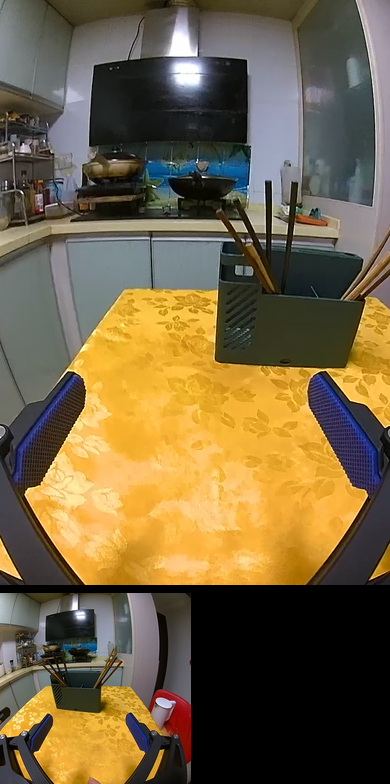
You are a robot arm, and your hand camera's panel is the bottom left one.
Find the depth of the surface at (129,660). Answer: 846 millimetres
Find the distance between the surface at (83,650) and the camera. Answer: 1119 millimetres
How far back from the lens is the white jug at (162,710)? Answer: 438 millimetres
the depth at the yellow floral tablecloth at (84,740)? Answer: 249 millimetres
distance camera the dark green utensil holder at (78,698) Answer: 357 millimetres
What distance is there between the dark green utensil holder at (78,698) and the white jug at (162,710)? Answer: 504 millimetres
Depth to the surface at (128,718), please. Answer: 99 millimetres
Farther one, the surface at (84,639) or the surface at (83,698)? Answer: the surface at (84,639)
